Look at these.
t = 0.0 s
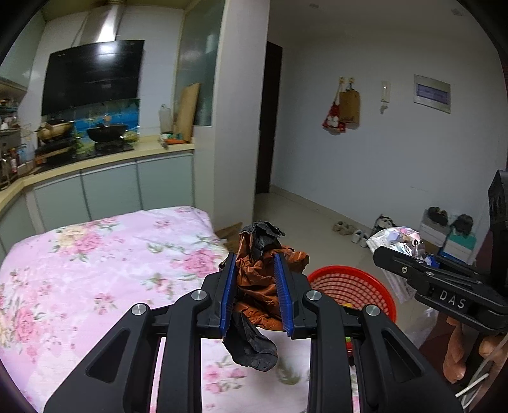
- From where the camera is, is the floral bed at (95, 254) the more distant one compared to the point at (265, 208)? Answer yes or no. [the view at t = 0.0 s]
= no
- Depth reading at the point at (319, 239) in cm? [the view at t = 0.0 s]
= 170.7
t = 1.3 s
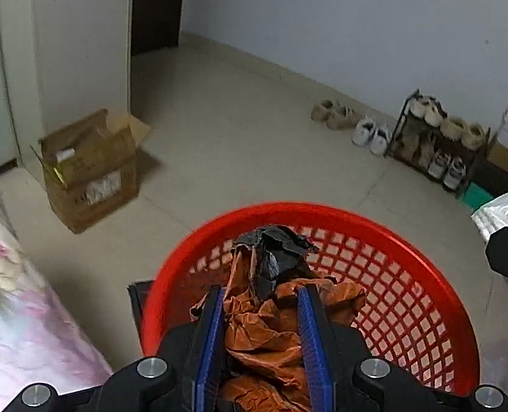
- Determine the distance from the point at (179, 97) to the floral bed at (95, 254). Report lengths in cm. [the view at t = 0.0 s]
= 141.0
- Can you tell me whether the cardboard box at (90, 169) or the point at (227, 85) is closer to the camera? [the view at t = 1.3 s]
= cardboard box at (90, 169)
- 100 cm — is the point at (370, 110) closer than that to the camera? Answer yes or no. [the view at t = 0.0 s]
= no
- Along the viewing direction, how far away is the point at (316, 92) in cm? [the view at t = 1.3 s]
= 196.0
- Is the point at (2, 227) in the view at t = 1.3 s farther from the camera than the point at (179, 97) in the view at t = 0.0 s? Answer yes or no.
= no
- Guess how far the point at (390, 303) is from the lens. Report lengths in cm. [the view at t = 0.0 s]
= 28.8
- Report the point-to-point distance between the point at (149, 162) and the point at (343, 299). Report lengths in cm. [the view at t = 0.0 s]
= 116.1
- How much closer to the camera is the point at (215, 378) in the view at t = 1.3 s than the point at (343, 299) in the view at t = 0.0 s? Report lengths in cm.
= 32.0
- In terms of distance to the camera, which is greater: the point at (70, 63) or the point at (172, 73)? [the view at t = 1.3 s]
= point at (172, 73)
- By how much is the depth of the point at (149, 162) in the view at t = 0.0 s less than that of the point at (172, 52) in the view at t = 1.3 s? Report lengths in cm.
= 115.0
